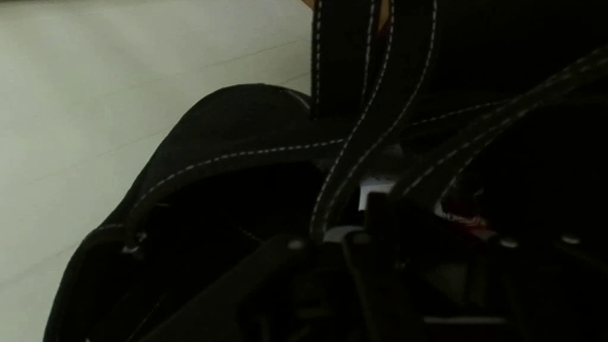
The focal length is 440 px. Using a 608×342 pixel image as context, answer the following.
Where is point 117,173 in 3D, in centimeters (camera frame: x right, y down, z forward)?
(-21.2, 0.3, 50.2)

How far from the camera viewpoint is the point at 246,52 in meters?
0.808

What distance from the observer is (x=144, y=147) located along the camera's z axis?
547mm

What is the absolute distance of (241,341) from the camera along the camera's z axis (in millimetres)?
92

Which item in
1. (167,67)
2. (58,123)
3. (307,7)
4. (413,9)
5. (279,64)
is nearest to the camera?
(413,9)

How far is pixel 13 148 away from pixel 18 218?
0.088 meters

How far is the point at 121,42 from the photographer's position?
0.659 m

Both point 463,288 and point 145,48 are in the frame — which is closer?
point 463,288

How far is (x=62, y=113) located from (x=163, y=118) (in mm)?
120

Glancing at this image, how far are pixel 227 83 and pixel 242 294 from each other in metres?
0.648

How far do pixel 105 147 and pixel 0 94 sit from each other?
12.4cm

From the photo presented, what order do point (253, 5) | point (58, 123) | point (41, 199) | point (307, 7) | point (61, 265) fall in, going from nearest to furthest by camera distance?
point (61, 265) → point (41, 199) → point (58, 123) → point (253, 5) → point (307, 7)

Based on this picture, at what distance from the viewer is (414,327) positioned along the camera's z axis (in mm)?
83

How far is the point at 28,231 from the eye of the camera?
1.362 feet

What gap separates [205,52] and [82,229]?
405 millimetres

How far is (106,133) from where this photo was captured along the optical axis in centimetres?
53.2

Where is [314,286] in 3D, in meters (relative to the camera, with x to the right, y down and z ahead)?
(0.003, 0.031, 0.118)

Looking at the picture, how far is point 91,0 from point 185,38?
0.149 meters

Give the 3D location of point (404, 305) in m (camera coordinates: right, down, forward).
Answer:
(0.021, 0.028, 0.090)

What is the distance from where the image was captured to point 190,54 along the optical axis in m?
0.720

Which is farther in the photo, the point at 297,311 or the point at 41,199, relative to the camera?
the point at 41,199

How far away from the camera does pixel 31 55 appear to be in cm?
55.9

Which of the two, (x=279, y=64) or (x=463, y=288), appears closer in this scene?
(x=463, y=288)
